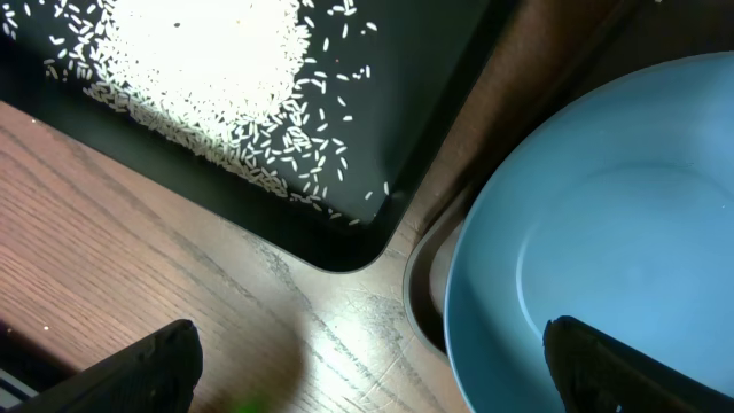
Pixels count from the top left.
Find the depth of the point at (170, 173). Use inches. Format: JSON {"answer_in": 7.8}
Of the point at (700, 201) and the point at (176, 374), which lies nearer to the camera? Format: JSON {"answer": "point at (176, 374)"}
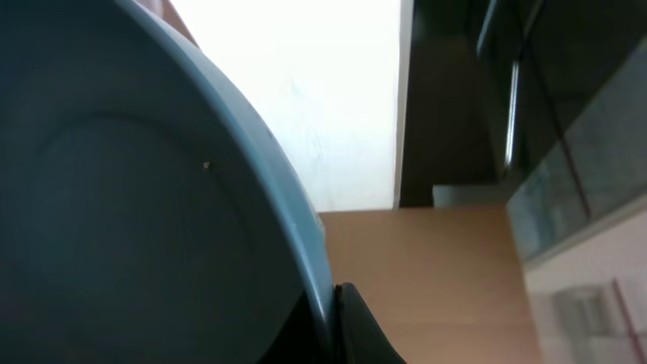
Find the depth of the point at (345, 57). Use inches. Format: JSON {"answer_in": 24.1}
Of the point at (440, 59) and the point at (501, 202), which lies nearer to the camera? Format: JSON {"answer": "point at (501, 202)"}
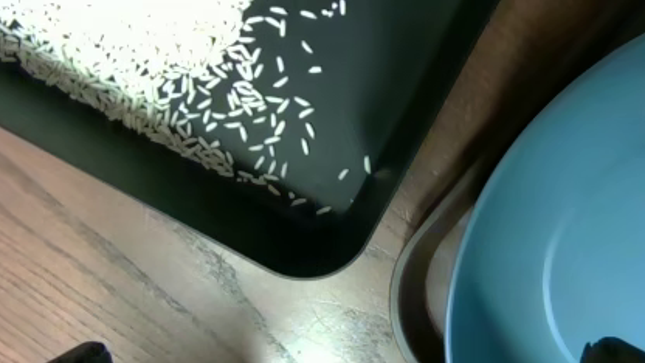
Find the depth of the point at (191, 59). Use inches. Format: JSON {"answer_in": 8.0}
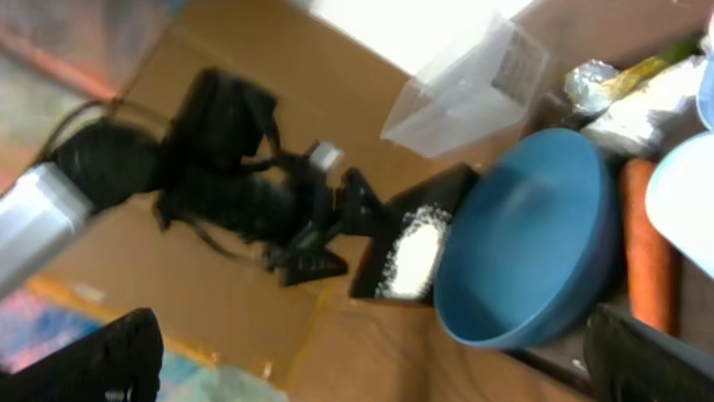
Find the depth of the point at (601, 166). Use inches. Format: JSON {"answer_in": 12.2}
